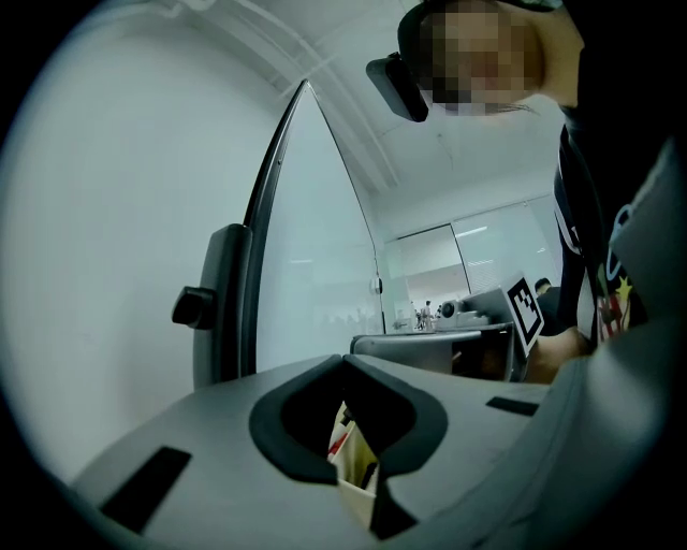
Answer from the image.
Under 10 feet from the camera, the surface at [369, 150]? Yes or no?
Yes
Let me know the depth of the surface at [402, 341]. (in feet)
0.4
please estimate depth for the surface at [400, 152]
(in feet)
6.5
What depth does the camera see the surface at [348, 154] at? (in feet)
6.7
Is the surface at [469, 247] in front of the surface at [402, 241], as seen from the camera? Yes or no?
Yes
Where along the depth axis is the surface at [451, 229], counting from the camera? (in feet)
6.8
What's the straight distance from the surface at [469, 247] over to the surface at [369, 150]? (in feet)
6.3
